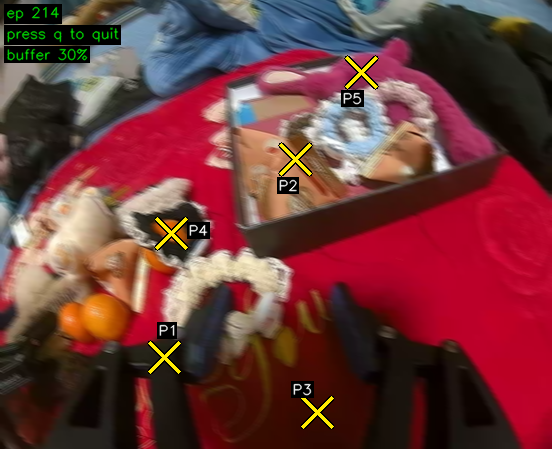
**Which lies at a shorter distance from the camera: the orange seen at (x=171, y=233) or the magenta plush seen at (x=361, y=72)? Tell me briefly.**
The nearer one is the orange.

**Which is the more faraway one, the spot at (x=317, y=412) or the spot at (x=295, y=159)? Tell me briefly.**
I'd go with the spot at (x=295, y=159).

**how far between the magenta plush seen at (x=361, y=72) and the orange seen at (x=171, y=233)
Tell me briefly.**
Somewhere around 22.1 cm.

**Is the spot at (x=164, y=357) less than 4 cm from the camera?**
No.

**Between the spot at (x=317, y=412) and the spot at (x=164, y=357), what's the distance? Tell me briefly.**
Best guess: 6.9 cm.

